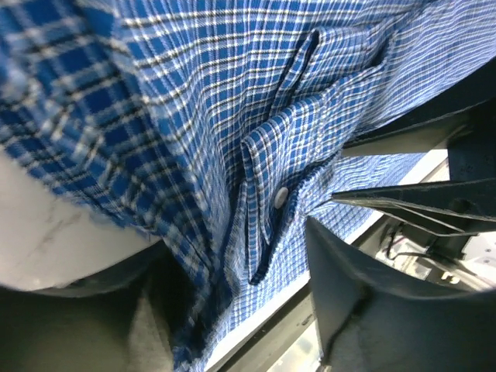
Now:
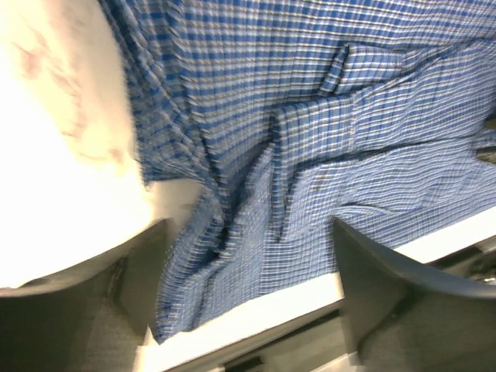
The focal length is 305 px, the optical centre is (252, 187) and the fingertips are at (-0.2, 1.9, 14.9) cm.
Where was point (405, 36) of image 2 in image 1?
[369, 7]
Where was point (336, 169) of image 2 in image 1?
[301, 186]
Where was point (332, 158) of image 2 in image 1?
[296, 172]
